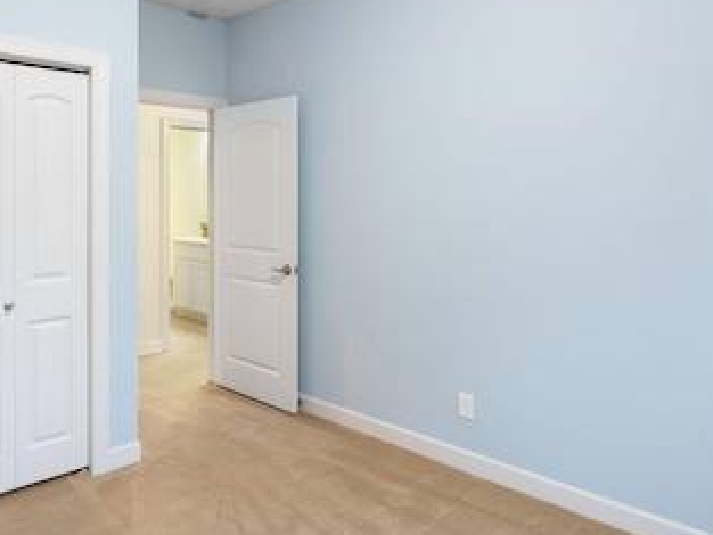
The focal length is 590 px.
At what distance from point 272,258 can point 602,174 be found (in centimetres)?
204

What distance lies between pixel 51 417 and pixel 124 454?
1.47ft

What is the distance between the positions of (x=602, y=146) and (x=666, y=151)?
0.24 meters

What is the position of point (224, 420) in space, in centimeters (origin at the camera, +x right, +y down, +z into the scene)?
(-87, 97, 380)

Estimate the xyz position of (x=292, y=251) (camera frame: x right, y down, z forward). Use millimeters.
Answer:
(-451, -118, 3924)

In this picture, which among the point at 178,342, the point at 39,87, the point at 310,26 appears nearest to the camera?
the point at 39,87

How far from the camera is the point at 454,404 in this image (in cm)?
343

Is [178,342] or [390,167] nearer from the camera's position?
[390,167]

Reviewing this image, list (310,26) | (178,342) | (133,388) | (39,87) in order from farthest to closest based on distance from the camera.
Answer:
1. (178,342)
2. (310,26)
3. (133,388)
4. (39,87)

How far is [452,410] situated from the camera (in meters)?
3.44

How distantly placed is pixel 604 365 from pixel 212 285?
2590 mm

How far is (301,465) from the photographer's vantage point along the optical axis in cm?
327

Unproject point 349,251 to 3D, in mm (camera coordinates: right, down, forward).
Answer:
(-76, -116, 3787)

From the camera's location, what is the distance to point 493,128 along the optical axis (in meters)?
3.15

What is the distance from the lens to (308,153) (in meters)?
3.91

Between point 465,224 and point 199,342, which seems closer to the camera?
point 465,224

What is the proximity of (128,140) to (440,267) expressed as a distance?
183cm

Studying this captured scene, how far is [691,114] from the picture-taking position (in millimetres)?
2638

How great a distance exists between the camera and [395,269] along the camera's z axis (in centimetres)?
359

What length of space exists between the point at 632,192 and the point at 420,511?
5.55ft

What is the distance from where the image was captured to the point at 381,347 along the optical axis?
369 cm

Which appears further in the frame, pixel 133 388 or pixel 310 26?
pixel 310 26

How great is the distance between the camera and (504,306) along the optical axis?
10.5 ft
